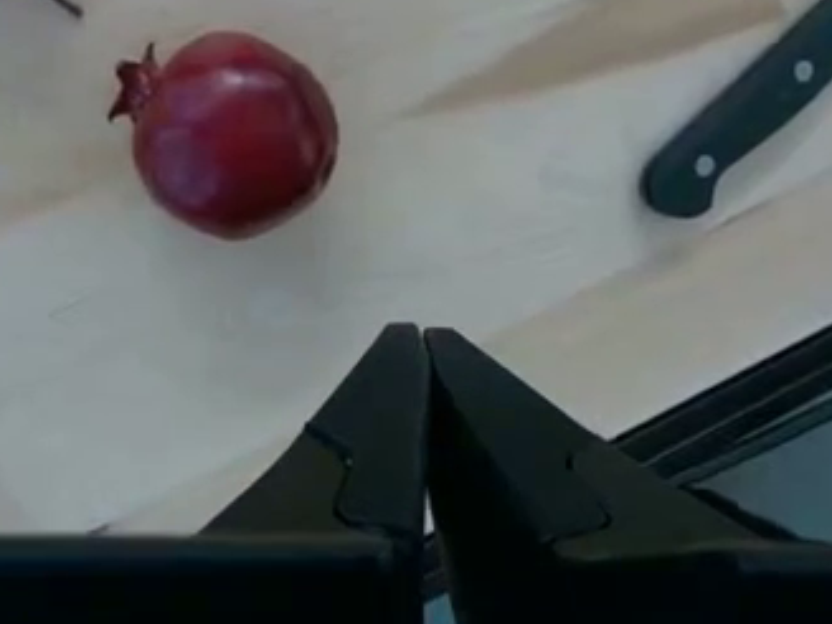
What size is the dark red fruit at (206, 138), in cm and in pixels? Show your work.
True span ~ 4.5 cm
Opposite edges: (138, 173), (317, 84)
Apparent span = sqrt((317 - 138)**2 + (173 - 84)**2) = 200 px
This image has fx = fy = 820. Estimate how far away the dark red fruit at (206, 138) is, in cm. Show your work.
Distance from the camera = focal length * true span / apparent span = 820 * 4.5 / 200 = 18.4 cm
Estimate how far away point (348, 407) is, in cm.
7.7
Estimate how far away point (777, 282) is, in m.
0.26
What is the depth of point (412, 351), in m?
0.09
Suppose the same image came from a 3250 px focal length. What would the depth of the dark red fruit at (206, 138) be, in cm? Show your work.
Distance from the camera = focal length * true span / apparent span = 3250 * 4.5 / 200 = 73.1 cm
